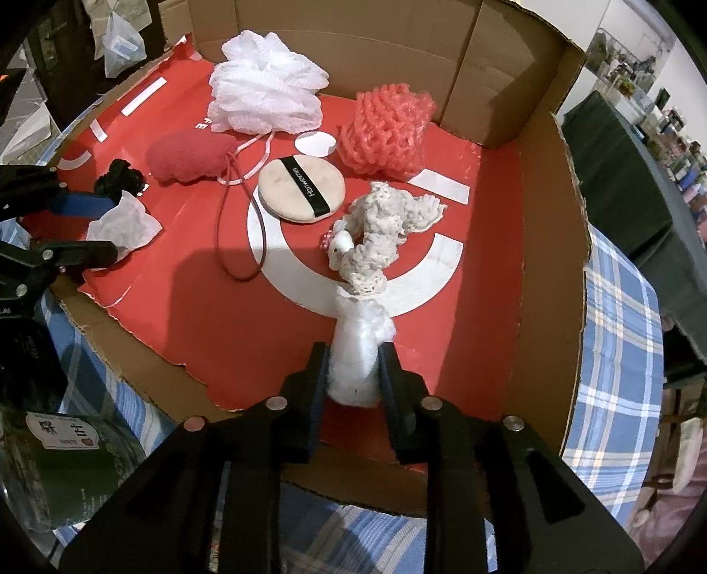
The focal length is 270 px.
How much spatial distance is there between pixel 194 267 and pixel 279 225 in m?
0.057

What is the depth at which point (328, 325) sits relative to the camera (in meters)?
0.135

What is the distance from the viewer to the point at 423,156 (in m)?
0.161

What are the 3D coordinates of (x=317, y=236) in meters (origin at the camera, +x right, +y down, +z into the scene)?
(-0.019, -0.026, 0.155)

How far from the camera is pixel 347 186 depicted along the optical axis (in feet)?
0.564

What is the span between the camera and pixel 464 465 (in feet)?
0.155

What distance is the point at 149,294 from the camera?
13.0 centimetres

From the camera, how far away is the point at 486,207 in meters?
0.172

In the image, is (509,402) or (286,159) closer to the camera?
(509,402)

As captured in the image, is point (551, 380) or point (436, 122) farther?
point (436, 122)

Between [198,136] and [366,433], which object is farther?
[198,136]

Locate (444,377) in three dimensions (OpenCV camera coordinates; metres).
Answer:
(0.047, 0.049, 0.127)

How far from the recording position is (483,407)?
10.3 cm

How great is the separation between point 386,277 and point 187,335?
0.371ft

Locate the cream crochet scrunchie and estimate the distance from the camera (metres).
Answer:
(380, 230), 0.116 metres

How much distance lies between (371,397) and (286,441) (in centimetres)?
4.9

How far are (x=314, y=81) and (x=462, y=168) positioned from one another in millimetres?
134

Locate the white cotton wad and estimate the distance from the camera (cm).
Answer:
(358,353), 10.6 cm

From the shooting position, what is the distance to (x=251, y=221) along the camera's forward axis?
15.3 cm
